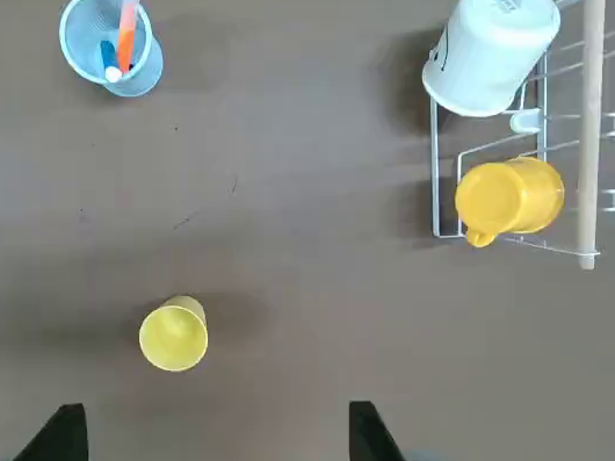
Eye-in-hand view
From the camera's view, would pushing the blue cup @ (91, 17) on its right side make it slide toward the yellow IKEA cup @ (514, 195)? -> no
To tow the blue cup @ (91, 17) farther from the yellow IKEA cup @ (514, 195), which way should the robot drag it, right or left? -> left
